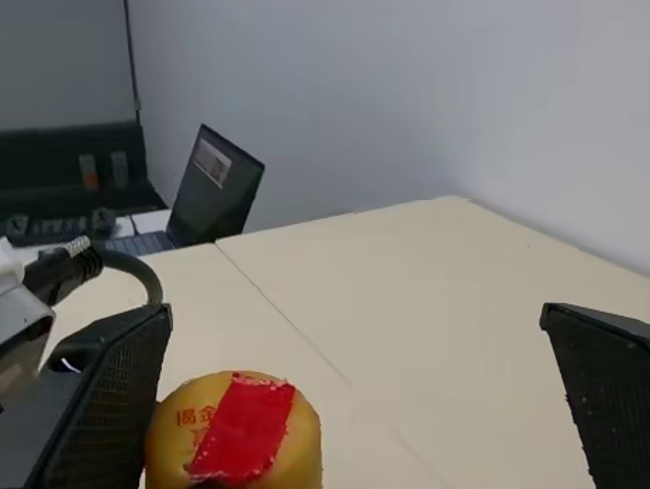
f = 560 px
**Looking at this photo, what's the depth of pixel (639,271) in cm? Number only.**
64.0

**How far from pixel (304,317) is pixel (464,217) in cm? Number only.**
34.4

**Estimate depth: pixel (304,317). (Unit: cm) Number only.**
52.2

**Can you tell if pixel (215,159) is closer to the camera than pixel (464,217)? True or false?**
false

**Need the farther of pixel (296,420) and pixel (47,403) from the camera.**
pixel (296,420)

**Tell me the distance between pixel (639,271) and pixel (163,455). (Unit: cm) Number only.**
67.7

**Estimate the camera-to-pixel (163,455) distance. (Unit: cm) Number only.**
8.1

